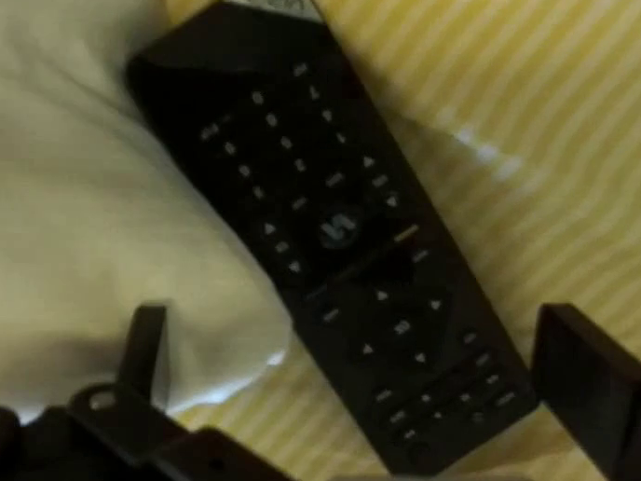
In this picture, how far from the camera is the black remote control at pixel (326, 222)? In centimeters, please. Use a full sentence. The camera is separated from the black remote control at pixel (326, 222) by 19.9 centimeters.
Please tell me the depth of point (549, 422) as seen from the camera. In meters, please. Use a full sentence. The distance from the camera to point (549, 422) is 0.238 meters.
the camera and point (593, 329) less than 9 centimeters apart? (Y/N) N
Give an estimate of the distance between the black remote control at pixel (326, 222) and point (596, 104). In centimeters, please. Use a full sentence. Measured point to point, the black remote control at pixel (326, 222) and point (596, 104) are 8.7 centimeters apart.
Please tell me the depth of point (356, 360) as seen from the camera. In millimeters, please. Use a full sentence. Measured from the camera, point (356, 360) is 209 millimeters away.
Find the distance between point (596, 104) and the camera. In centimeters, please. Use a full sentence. Point (596, 104) lies at roughly 21.3 centimeters from the camera.
